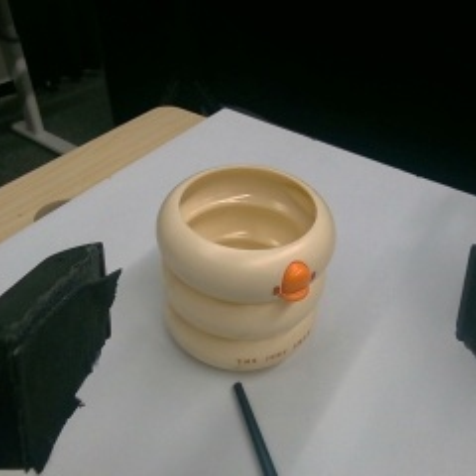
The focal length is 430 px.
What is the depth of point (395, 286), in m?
0.334
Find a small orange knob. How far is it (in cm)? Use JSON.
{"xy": [294, 288], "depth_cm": 21.7}
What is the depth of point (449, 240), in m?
0.378
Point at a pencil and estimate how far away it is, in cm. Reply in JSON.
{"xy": [258, 443], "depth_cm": 23.7}
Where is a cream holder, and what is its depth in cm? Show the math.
Position in the image: (244, 225)
Edges: (245, 165), (245, 367)
Size in the image = 367 - 165 = 202 px
Real size ≈ 12.4 cm
Distance = focal length * real size / size in the image = 430 * 12.4 / 202 = 26.4 cm
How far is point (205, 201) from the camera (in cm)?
27.7
